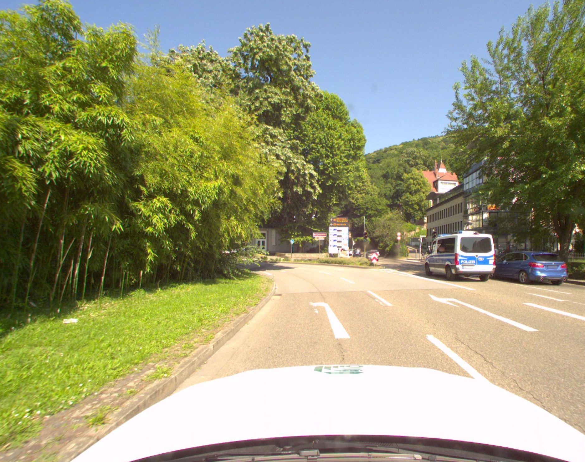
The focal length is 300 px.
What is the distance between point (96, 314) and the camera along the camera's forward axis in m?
6.85

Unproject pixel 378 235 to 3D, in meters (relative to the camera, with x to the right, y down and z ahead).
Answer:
(16.89, 0.85, 56.95)

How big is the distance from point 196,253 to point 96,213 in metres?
6.23

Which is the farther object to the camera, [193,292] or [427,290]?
[427,290]

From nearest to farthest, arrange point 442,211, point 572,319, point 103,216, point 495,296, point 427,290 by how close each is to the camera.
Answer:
point 572,319, point 103,216, point 495,296, point 427,290, point 442,211

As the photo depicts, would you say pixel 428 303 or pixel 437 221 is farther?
pixel 437 221

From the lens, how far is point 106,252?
9.01 m

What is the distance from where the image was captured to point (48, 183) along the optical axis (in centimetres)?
617

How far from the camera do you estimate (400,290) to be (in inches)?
415

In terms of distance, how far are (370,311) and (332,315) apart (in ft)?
3.61

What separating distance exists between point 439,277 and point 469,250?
257cm

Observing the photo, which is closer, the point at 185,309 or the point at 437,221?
the point at 185,309

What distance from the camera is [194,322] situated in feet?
18.7

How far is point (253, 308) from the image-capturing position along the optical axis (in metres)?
7.55

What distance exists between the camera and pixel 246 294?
9202 millimetres

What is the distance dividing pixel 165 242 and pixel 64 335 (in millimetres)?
4558

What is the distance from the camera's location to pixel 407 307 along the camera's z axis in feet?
24.3

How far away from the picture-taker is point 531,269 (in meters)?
13.3

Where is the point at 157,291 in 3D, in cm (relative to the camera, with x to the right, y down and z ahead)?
(-413, 190, 1009)

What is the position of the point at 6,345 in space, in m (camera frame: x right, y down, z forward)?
(-3.88, 1.58, 4.70)

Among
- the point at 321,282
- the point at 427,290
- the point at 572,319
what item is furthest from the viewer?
the point at 321,282

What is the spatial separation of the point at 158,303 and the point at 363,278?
10.5m

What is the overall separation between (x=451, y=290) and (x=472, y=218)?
147ft
